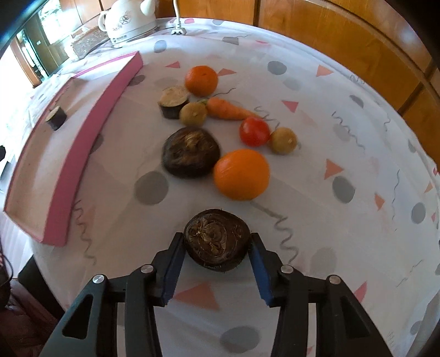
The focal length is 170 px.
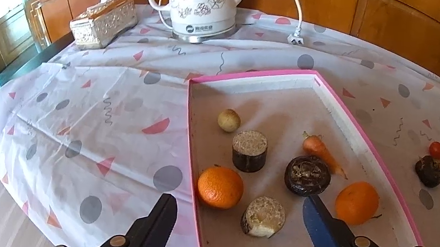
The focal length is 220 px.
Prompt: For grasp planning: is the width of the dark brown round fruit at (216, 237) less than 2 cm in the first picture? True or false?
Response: false

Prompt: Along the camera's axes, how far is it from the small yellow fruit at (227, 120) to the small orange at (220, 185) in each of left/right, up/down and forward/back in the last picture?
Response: 0.3 cm left, then 5.6 cm down, then 6.8 cm back

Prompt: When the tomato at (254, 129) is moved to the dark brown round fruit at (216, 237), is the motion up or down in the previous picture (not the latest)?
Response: down

